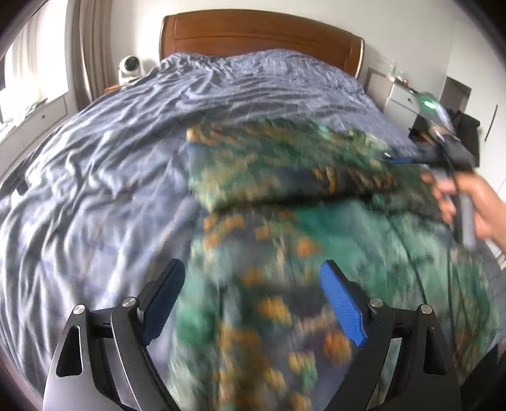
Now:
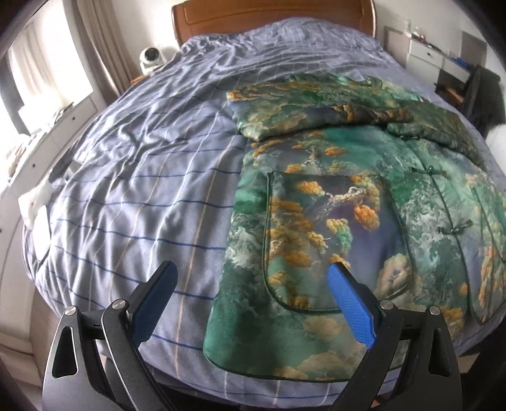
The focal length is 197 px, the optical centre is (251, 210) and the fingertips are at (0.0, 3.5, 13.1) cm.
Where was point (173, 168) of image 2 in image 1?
[109, 238]
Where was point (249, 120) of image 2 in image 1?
[202, 177]
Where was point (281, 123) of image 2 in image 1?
[244, 188]
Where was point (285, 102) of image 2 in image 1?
[253, 154]
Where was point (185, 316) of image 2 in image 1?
out of view
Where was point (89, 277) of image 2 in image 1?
[31, 349]
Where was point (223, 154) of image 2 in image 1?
[168, 231]
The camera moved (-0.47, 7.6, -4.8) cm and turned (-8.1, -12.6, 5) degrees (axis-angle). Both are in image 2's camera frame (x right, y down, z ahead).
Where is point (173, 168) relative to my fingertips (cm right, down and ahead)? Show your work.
In image 1: (109, 238)
Lens distortion: too large to triangulate
Depth by eye ~ 26.4 cm
Right of the camera ~ -11.3 cm
Down from the camera ~ -6.1 cm
From the fingertips = (right, down, depth) - fingertips = (-11.3, -6.1, 26.4) - (0.0, 3.5, 13.1) = (-11.3, -9.6, 13.3) cm
Between the fingers? no
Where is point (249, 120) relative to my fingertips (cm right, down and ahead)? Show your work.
In image 1: (202, 177)
Lens distortion: too large to triangulate
Depth by eye ~ 26.7 cm
Right of the camera ~ -0.4 cm
Down from the camera ~ -13.2 cm
From the fingertips = (right, down, depth) - fingertips = (-0.4, -13.2, 26.7) - (0.0, 3.5, 13.1) = (-0.4, -16.7, 13.6) cm
Between the fingers? no
